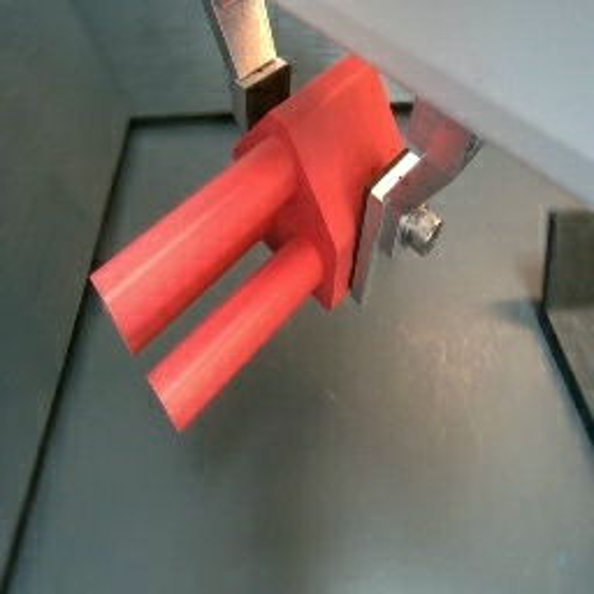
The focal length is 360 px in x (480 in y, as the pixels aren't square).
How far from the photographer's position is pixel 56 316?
0.18 metres

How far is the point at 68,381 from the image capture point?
0.589 ft

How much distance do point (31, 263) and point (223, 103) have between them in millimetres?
156

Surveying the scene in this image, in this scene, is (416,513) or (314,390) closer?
(416,513)

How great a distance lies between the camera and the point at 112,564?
5.63 inches

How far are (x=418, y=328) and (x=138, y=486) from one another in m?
0.15

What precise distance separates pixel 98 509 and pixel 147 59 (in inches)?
9.09

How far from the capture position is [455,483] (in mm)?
158

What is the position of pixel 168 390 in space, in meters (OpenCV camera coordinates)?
(-0.035, 0.020, 0.105)

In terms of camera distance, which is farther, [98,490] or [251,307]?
[98,490]

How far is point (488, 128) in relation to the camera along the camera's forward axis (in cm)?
6.2

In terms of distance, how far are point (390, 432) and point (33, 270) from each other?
18.3cm

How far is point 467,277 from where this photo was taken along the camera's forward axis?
0.21 meters

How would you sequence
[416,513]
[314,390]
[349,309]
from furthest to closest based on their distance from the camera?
[349,309] > [314,390] > [416,513]

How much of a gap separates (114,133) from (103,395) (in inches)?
5.80

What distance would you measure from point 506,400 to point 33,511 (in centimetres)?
21.7

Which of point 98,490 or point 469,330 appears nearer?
point 98,490

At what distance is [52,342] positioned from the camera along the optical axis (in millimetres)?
175

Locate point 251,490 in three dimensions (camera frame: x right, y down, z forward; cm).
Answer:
(-1.7, 6.2, 15.6)

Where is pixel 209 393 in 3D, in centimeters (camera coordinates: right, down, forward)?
(-2.5, 2.2, 11.1)

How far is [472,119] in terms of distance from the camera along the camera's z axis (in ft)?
0.21

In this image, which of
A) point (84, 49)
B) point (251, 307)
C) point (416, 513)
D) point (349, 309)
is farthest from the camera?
point (84, 49)

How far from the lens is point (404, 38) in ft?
0.22
